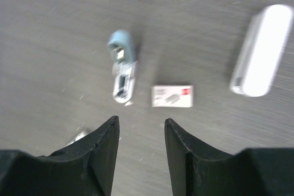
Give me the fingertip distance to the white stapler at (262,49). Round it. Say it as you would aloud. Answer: sixteen centimetres
